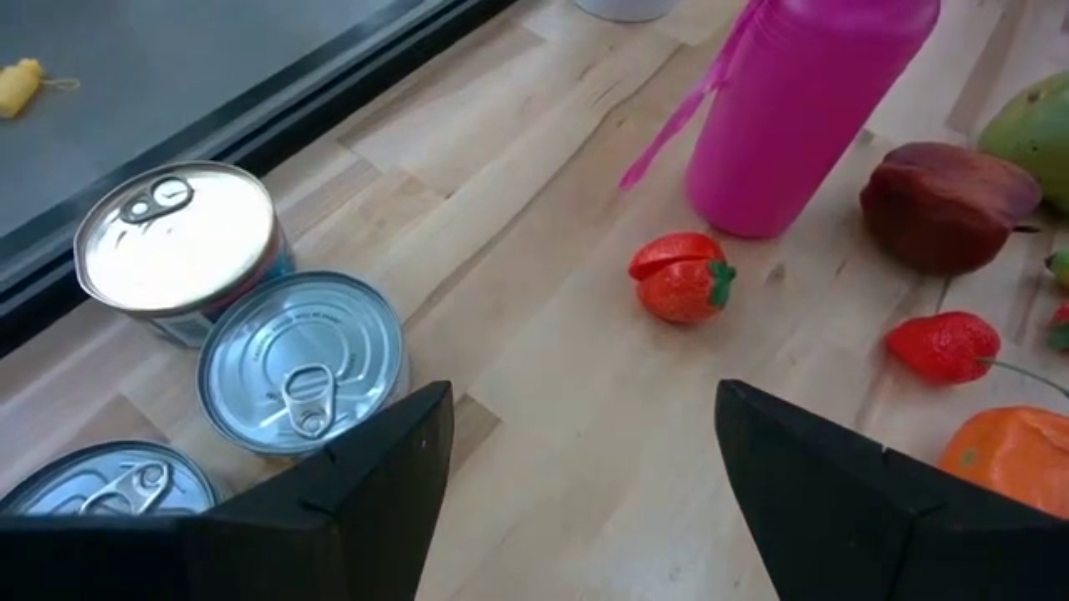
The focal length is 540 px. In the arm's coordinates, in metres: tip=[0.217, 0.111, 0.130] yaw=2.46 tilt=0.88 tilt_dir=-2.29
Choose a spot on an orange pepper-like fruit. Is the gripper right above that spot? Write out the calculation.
Orange pepper-like fruit: pixel (1008, 449)
Spot straight below the gripper: (548, 519)
Error right in the image ≈ 0.182 m
Error up in the image ≈ 0.020 m
Image right, in the arm's axes = (cos(yaw), sin(yaw)) = (cos(2.46), sin(2.46)) = (-0.777, 0.630)
Image up, in the arm's axes = (-sin(yaw), cos(yaw)) = (-0.630, -0.777)
Move = error right × image right + error up × image up = 0.182 × (-0.777, 0.630) + 0.020 × (-0.630, -0.777) = (-0.154, 0.099) m
New position = tip + move = (0.217, 0.111) + (-0.154, 0.099) = (0.063, 0.210) m
Length of the move = √((-0.154)² + 0.099²) = 0.183 m
Lined up (within 0.02 m)? 0.183 ≥ 0.02, so no
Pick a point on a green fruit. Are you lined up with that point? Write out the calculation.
Green fruit: pixel (1026, 132)
Spot straight below the gripper: (548, 519)
Error right in the image ≈ 0.287 m
Error up in the image ≈ 0.215 m
Image right, in the arm's axes = (cos(yaw), sin(yaw)) = (cos(2.46), sin(2.46)) = (-0.777, 0.630)
Image up, in the arm's axes = (-sin(yaw), cos(yaw)) = (-0.630, -0.777)
Move = error right × image right + error up × image up = 0.287 × (-0.777, 0.630) + 0.215 × (-0.630, -0.777) = (-0.358, 0.014) m
New position = tip + move = (0.217, 0.111) + (-0.358, 0.014) = (-0.141, 0.125) m
Length of the move = √((-0.358)² + 0.014²) = 0.358 m
Lined up (within 0.02 m)? 0.358 ≥ 0.02, so no
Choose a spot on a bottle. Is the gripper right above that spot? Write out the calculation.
Bottle: pixel (814, 57)
Spot straight below the gripper: (548, 519)
Error right in the image ≈ 0.102 m
Error up in the image ≈ 0.159 m
Image right, in the arm's axes = (cos(yaw), sin(yaw)) = (cos(2.46), sin(2.46)) = (-0.777, 0.630)
Image up, in the arm's axes = (-sin(yaw), cos(yaw)) = (-0.630, -0.777)
Move = error right × image right + error up × image up = 0.102 × (-0.777, 0.630) + 0.159 × (-0.630, -0.777) = (-0.179, -0.059) m
New position = tip + move = (0.217, 0.111) + (-0.179, -0.059) = (0.038, 0.052) m
Length of the move = √((-0.179)² + (-0.059)²) = 0.188 m
Lined up (within 0.02 m)? 0.188 ≥ 0.02, so no
